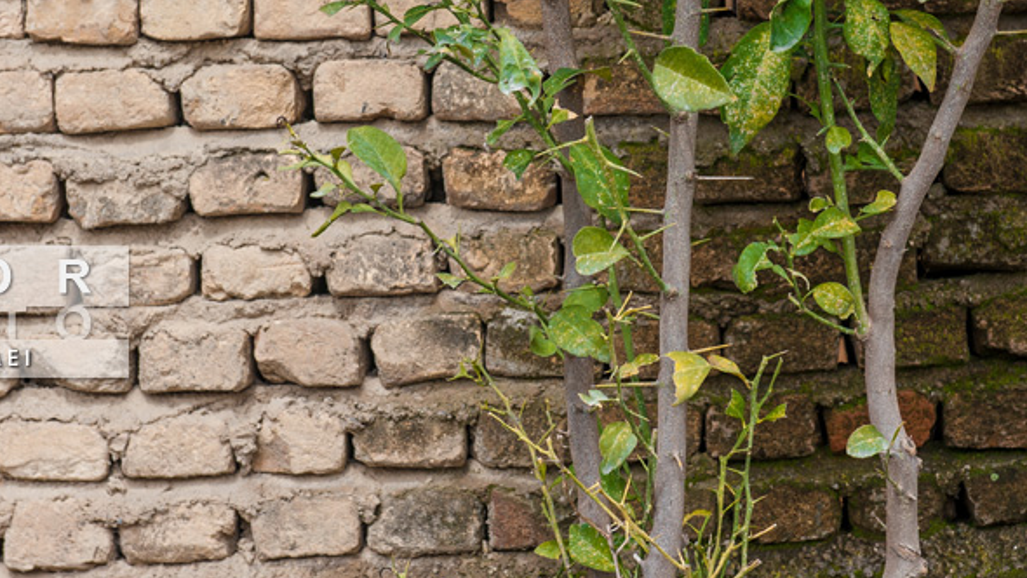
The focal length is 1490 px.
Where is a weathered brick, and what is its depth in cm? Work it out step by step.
Pixel: (241, 96)
Endpoints: (180, 98), (303, 96)
Apparent size = sqrt((303 - 180)^2 + (98 - 96)^2) = 123 px
Physical size ≈ 10.7 cm
Distance = focal length * physical size / apparent size = 1490 * 10.7 / 123 = 129.6 cm
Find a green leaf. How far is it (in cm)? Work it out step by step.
Pixel: (754, 86)
Endpoints: (738, 152), (766, 23)
Apparent size = sqrt((766 - 738)^2 + (152 - 23)^2) = 132 px
Physical size ≈ 9.6 cm
Distance = focal length * physical size / apparent size = 1490 * 9.6 / 132 = 108.4 cm
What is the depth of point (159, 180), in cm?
129.4
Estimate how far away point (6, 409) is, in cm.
130.0
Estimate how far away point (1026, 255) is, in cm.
129.7
